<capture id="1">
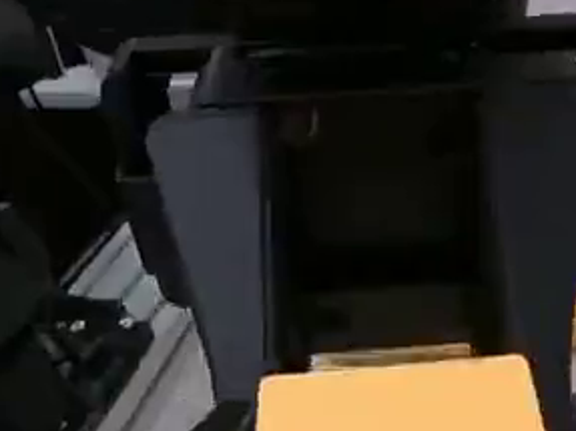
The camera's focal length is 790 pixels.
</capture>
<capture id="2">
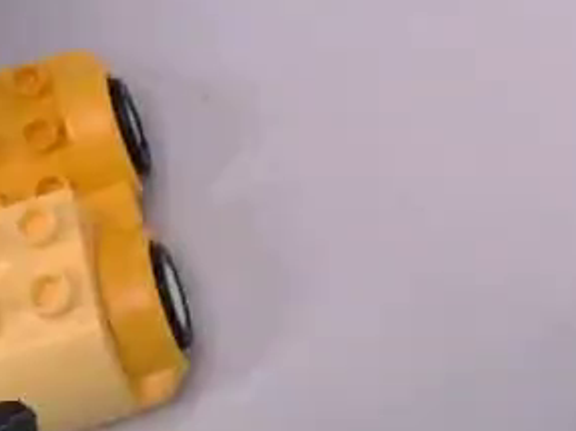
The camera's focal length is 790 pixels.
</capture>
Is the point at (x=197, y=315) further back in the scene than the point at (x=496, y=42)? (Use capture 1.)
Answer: No
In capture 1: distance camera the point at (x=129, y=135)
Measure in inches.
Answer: 6.1 inches
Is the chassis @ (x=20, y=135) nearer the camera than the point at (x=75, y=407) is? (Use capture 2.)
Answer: No
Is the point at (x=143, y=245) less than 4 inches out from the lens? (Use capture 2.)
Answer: No
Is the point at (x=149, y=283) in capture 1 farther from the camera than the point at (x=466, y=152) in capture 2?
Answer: Yes
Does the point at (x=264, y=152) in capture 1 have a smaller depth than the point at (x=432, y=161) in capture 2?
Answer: Yes
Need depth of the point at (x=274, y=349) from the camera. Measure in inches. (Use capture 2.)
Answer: 8.2 inches
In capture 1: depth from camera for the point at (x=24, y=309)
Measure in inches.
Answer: 18.4 inches
